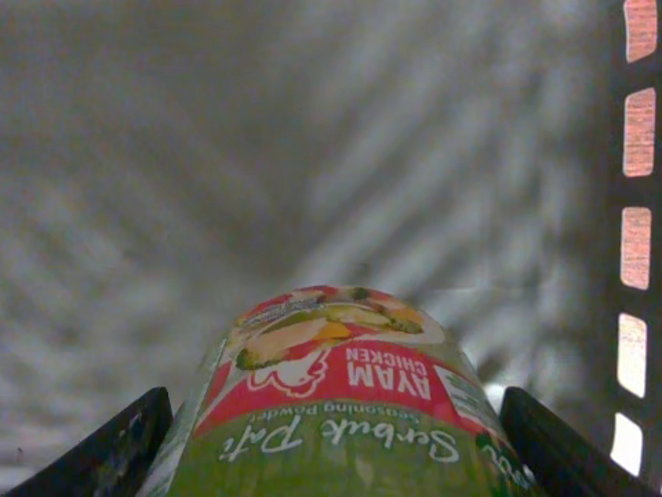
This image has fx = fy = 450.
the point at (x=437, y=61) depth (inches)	6.4
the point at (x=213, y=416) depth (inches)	2.6
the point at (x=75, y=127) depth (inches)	6.9
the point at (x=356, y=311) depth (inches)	3.3
